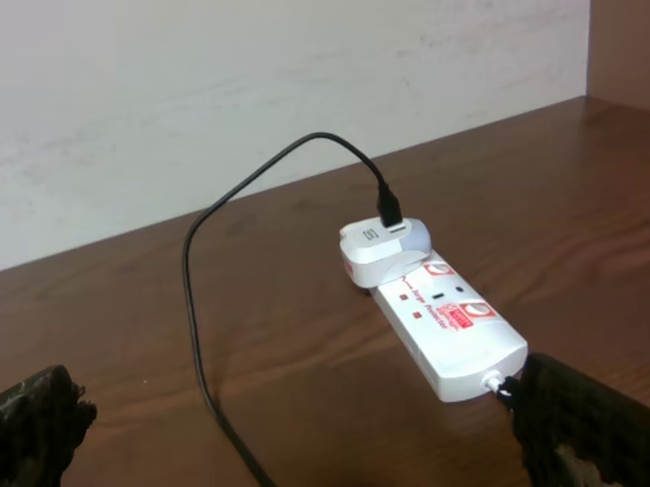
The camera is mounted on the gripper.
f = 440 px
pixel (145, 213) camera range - 58 centimetres
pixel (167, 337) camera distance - 38 centimetres
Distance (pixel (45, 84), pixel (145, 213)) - 19 centimetres
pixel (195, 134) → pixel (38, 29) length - 20 centimetres
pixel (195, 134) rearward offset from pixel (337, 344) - 21 centimetres
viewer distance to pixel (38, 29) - 45 centimetres
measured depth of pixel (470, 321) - 30 centimetres
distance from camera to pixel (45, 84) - 48 centimetres
